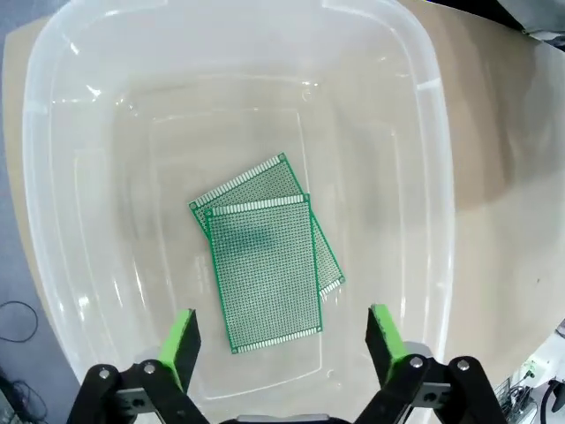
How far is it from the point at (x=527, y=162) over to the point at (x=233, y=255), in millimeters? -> 412
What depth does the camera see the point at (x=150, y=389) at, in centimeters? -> 8.6
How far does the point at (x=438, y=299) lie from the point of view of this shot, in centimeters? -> 18.0
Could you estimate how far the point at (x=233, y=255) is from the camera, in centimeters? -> 23.3
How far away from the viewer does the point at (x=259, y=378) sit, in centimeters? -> 25.5
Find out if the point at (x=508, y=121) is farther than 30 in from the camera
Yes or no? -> no
